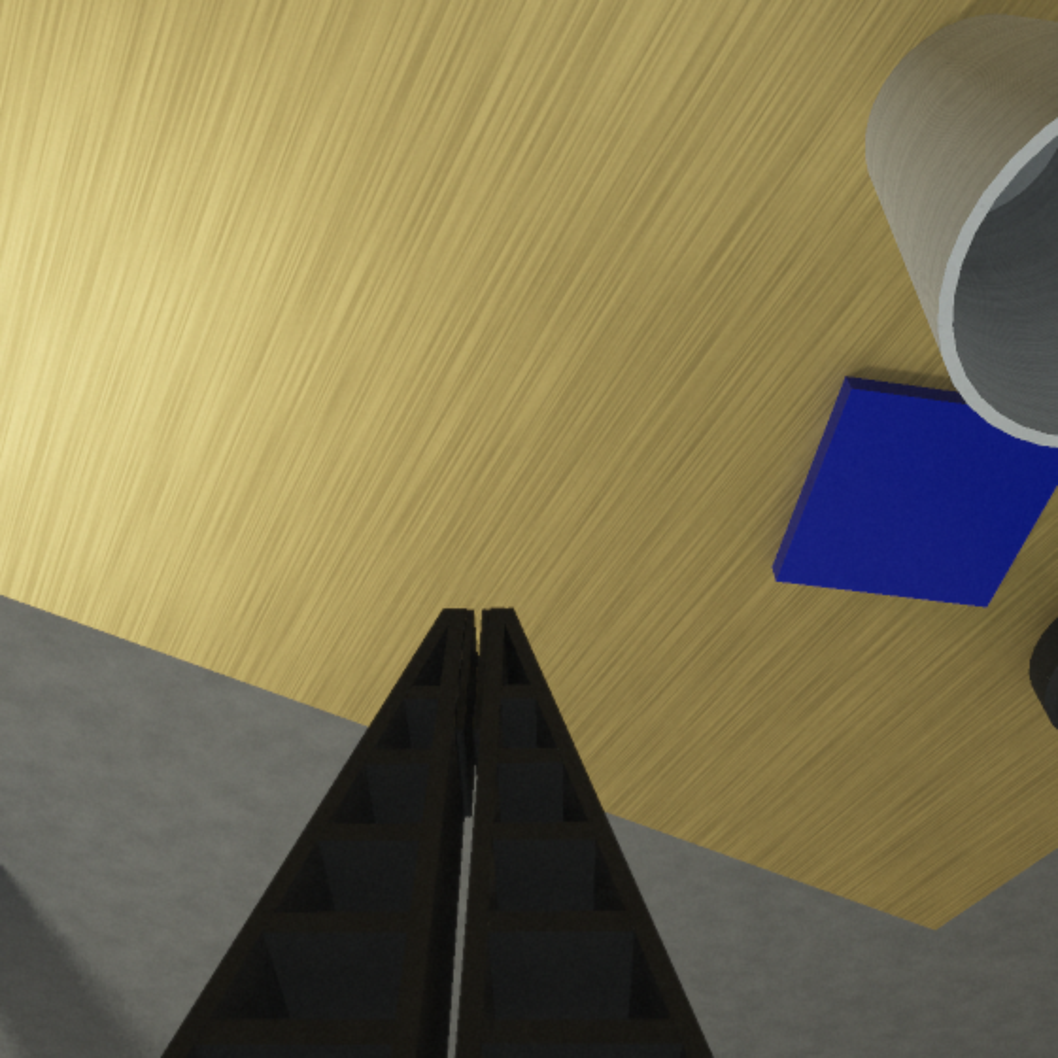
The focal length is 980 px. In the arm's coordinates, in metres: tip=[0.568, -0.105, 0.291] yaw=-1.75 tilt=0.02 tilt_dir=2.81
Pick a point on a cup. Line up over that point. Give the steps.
Cup: pixel (945, 186)
Spot straight below the gripper: (517, 173)
Gap right in the image ≈ 0.095 m
Gap up in the image ≈ 0.022 m
Image right, in the arm's axes = (cos(yaw), sin(yaw)) = (cos(-1.75), sin(-1.75)) = (-0.178, -0.984)
Image up, in the arm's axes = (-sin(yaw), cos(yaw)) = (0.984, -0.178)
Move = gap right * image right + gap up * image up = 0.095 * (-0.178, -0.984) + 0.022 * (0.984, -0.178) = (0.005, -0.097) m
New position = tip + move = (0.568, -0.105) + (0.005, -0.097) = (0.573, -0.202) m
Length of the move = sqrt(0.005^2 + (-0.097)^2) = 0.097 m
Lined up before moving (within 0.02 m)? 0.097 >= 0.02, so no
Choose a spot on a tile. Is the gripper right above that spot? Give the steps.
Tile: pixel (913, 497)
Spot straight below the gripper: (517, 173)
Gap right in the image ≈ 0.140 m
Gap up in the image ≈ -0.118 m
Image right, in the arm's axes = (cos(yaw), sin(yaw)) = (cos(-1.75), sin(-1.75)) = (-0.178, -0.984)
Image up, in the arm's axes = (-sin(yaw), cos(yaw)) = (0.984, -0.178)
Move = gap right * image right + gap up * image up = 0.140 * (-0.178, -0.984) + (-0.118) * (0.984, -0.178) = (-0.141, -0.117) m
New position = tip + move = (0.568, -0.105) + (-0.141, -0.117) = (0.427, -0.222) m
Length of the move = sqrt((-0.141)^2 + (-0.117)^2) = 0.183 m
Lined up (within 0.02 m)? 0.183 >= 0.02, so no
